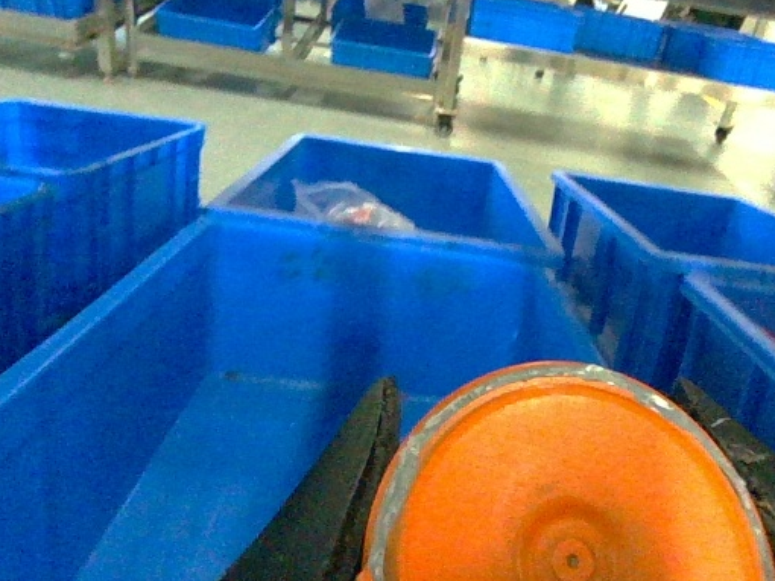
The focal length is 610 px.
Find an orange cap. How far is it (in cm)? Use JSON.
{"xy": [572, 496], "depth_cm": 6.5}
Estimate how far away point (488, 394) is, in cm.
6.9
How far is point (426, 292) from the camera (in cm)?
57.6
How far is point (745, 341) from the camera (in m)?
0.471
